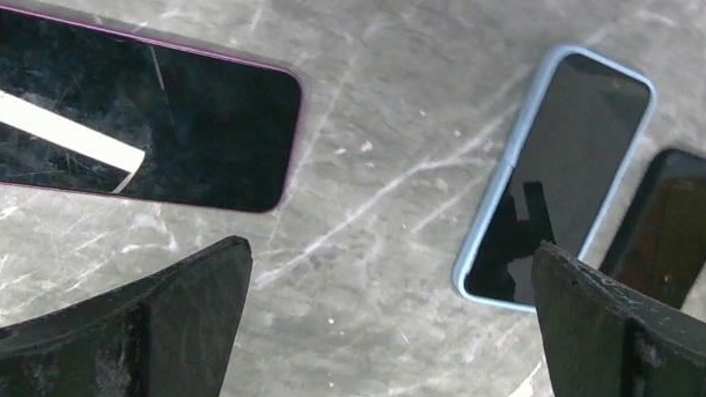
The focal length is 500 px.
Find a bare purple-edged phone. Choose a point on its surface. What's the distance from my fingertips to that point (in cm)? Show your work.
Where the fingertips would meet: at (389, 248), depth: about 14.9 cm
Bare purple-edged phone: at (105, 117), depth: about 20.8 cm
Forward = object depth - fingertip depth = 20.8 - 14.9 = 5.9 cm
Right of the fingertips: about -12.1 cm
Down from the fingertips: about -4.8 cm
Distance = sqrt(forward^2 + right^2 + down^2) = sqrt(5.9^2 + (-12.1)^2 + (-4.8)^2) = 14.3 cm
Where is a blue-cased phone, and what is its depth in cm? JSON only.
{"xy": [556, 192], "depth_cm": 28.2}
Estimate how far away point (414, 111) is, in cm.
25.4
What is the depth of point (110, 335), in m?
0.08
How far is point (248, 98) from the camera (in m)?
0.22
